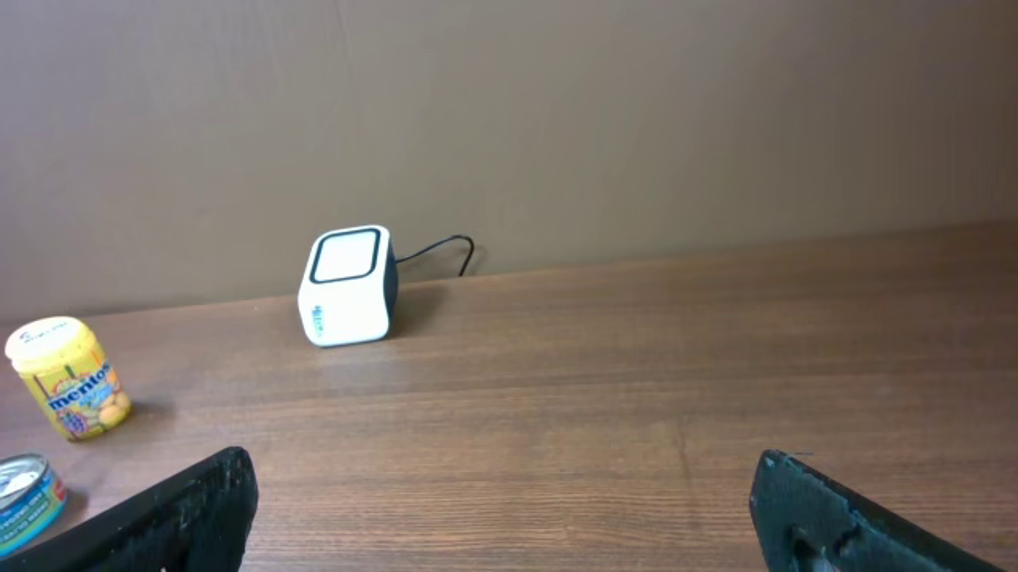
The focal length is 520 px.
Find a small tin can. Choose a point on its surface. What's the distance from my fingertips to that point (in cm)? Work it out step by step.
Where the fingertips would meet: at (503, 473), depth ≈ 9.5 cm
Small tin can: at (34, 493), depth ≈ 35.1 cm
Forward = object depth − fingertip depth = 35.1 − 9.5 = 25.6 cm
Right of the fingertips ≈ -32.2 cm
Down from the fingertips ≈ 10.9 cm
Distance = √(forward² + right² + down²) = √(25.6² + (-32.2)² + 10.9²) = 42.6 cm
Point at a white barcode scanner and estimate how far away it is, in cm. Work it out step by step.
Location: (352, 280)
Edges: (299, 292), (397, 280)
Span in pixels = √((397 − 299)² + (292 − 280)²) = 99 px
Real span ≈ 9.8 cm
Distance = focal length × real span / span in pixels = 520 × 9.8 / 99 = 51.5 cm
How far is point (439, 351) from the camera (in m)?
0.496
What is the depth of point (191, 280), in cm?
70.3
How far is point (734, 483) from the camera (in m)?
0.308
